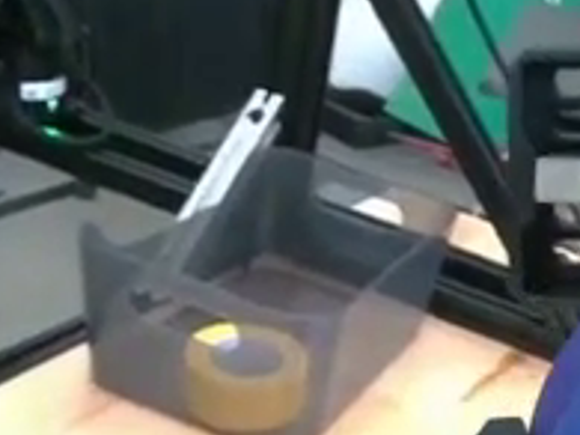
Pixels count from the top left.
3D dist the spot at (x=313, y=373) to the spot at (x=10, y=174): 260.3cm
range to the spot at (x=10, y=174): 292.9cm
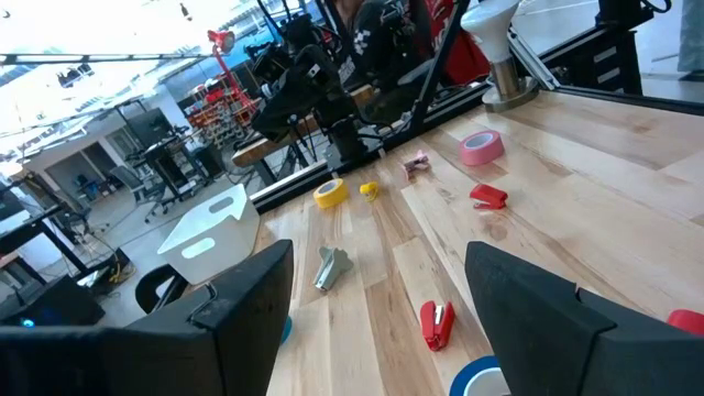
3D dist the spot at (x=122, y=308) to the spot at (x=62, y=184): 221.6cm
range to the spot at (x=75, y=118): 427.5cm
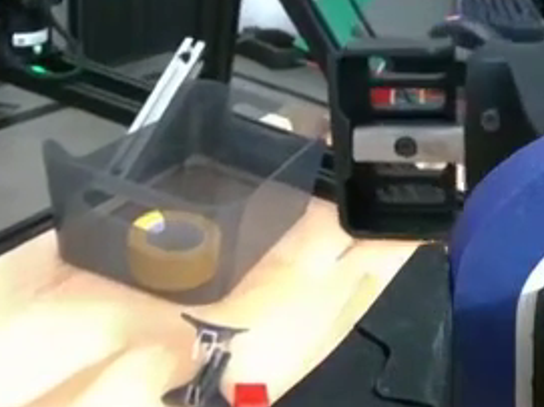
3D dist the spot at (x=310, y=171) to the spot at (x=304, y=211): 4.0cm
range to the spot at (x=165, y=397): 38.5cm
